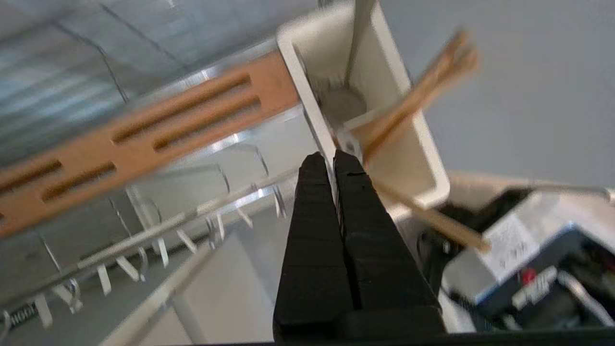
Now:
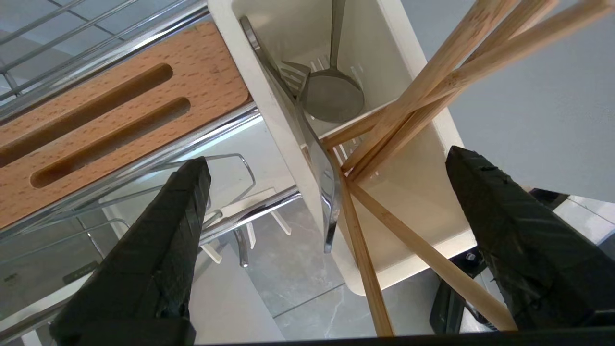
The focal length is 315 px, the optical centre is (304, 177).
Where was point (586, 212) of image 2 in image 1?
[540, 211]
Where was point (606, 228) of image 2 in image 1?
[555, 225]
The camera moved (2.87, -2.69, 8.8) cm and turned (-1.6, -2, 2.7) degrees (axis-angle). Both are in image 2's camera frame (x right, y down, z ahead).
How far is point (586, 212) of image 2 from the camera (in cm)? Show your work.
Same point in image 1: (540, 211)
Lens distortion: too large to triangulate
Depth ≈ 47.2 cm
